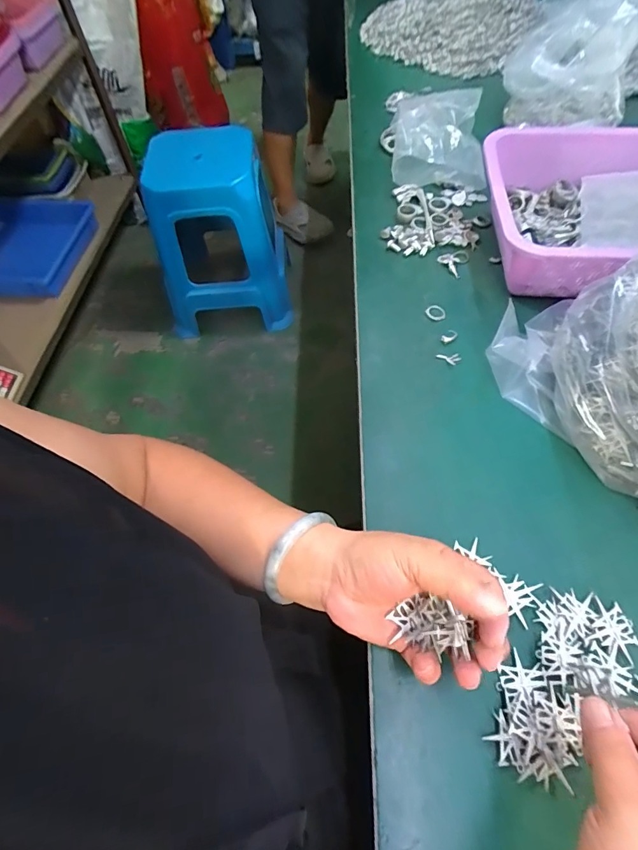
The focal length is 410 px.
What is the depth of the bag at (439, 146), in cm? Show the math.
Edges: (467, 88), (467, 190)
Real span ≈ 13.9 cm
Span in the image = 190 - 88 = 102 px
Distance from the camera = focal length × real span / span in the image = 410 × 13.9 / 102 = 55.9 cm
